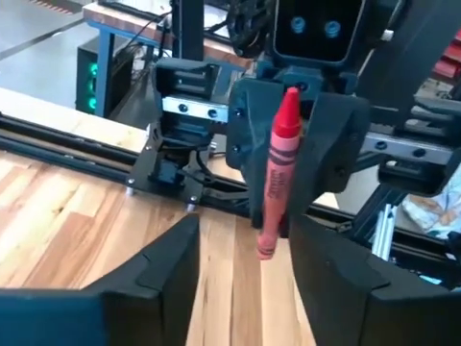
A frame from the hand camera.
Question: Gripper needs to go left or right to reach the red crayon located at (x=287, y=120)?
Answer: right

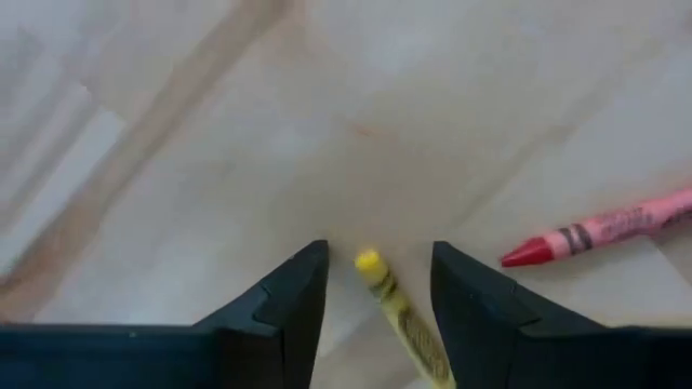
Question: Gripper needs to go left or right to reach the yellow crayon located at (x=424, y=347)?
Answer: right

